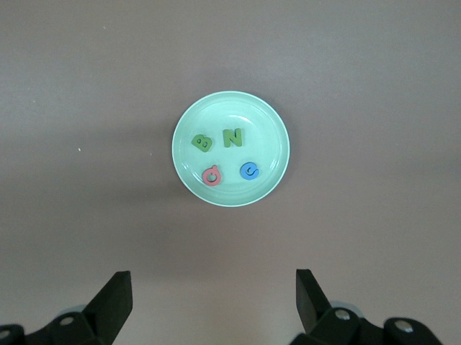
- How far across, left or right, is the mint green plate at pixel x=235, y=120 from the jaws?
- Estimate: 20 mm right.
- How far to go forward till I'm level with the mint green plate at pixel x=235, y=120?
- Still 327 mm.
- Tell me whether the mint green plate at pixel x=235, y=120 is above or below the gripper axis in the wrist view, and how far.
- I'd say 114 mm up.
